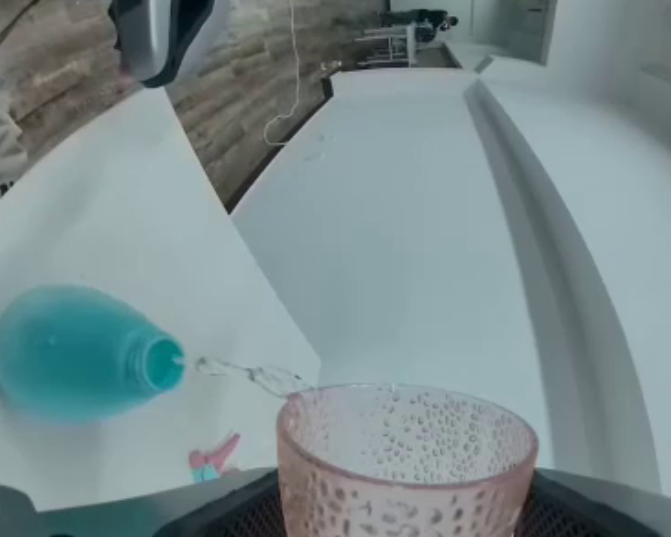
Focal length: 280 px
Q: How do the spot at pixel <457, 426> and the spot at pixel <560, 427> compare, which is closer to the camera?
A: spot at pixel <457, 426>
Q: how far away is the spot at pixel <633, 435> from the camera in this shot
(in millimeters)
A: 287
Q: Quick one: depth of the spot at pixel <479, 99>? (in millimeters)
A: 2256
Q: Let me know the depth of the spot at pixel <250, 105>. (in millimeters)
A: 1719
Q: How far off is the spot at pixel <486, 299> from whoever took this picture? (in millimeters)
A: 741
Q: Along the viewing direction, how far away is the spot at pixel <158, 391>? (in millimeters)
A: 110
